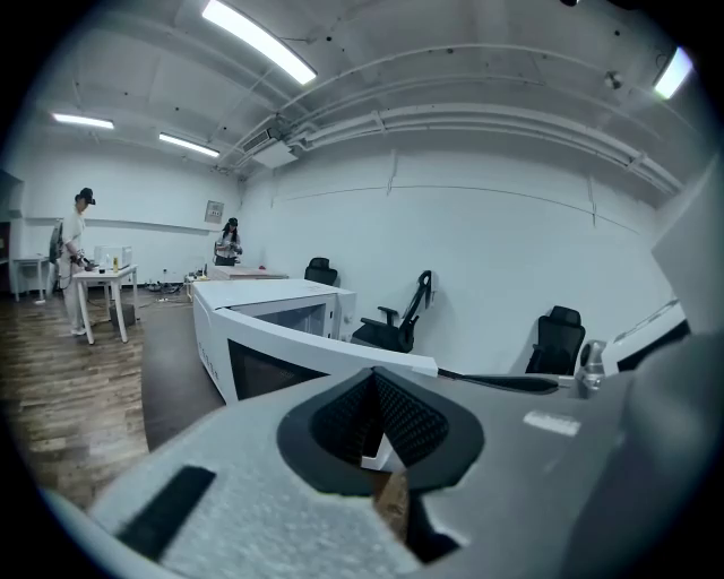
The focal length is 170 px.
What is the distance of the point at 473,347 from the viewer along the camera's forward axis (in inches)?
64.06

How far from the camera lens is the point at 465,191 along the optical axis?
157.0cm

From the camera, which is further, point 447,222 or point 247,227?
point 247,227

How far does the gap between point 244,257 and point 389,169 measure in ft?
12.653

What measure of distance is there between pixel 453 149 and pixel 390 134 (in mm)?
925

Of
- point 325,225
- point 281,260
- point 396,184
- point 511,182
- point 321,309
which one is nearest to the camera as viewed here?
point 321,309

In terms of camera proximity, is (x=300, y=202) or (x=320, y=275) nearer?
(x=320, y=275)

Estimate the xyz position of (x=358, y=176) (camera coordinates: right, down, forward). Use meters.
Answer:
(-0.109, -1.578, 2.171)

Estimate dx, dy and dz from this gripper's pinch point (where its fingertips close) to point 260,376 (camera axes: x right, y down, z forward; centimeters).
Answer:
(-17.5, 8.7, 12.0)

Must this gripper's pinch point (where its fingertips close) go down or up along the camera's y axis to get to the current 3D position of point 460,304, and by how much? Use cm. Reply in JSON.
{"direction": "down", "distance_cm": 12.6}

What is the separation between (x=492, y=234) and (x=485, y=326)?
961 millimetres

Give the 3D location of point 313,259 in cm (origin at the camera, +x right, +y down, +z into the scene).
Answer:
(-71.1, -39.3, 227.0)

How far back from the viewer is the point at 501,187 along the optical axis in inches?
54.16

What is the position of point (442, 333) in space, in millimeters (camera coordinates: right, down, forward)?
(860, 504, 1780)

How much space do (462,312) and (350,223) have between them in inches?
70.88

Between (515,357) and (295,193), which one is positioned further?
(295,193)

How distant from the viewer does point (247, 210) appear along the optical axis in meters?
3.666

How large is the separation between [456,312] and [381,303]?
0.878 metres

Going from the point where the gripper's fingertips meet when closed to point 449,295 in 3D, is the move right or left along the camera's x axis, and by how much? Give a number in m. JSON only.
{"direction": "right", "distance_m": 0.898}

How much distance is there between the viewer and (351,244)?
2.273 metres

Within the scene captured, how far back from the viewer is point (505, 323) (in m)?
1.468

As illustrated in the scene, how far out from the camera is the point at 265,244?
3.255 metres

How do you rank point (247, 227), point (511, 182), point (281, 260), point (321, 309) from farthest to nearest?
point (247, 227) → point (281, 260) → point (511, 182) → point (321, 309)

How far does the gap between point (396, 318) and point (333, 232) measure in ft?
4.934

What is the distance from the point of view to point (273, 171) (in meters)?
3.136

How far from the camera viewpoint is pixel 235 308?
0.278 meters

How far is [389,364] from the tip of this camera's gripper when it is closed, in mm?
93
